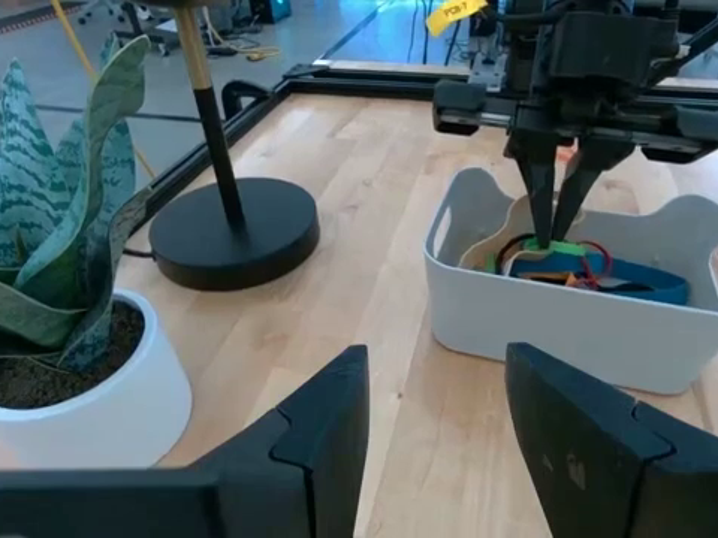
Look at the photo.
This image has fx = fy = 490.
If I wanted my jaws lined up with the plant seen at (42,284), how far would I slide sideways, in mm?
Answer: left by 158
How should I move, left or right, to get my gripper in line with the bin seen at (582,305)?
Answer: right
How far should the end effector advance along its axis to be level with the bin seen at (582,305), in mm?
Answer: 165
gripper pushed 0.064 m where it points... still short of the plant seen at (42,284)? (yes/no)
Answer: yes
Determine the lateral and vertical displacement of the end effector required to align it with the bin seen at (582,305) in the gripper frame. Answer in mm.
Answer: right by 103 / down by 60
